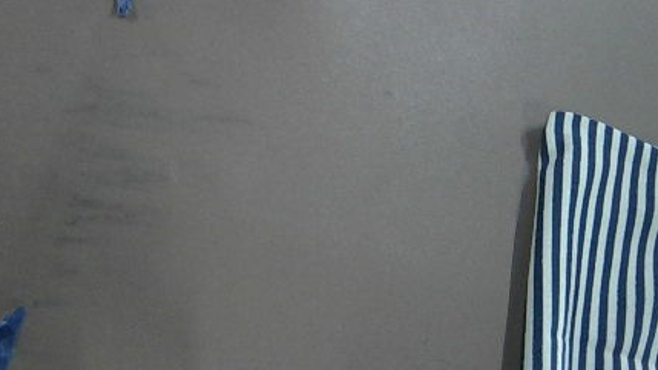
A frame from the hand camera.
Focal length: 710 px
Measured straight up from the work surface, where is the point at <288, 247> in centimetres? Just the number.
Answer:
0.0
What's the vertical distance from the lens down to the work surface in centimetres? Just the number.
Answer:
22.5
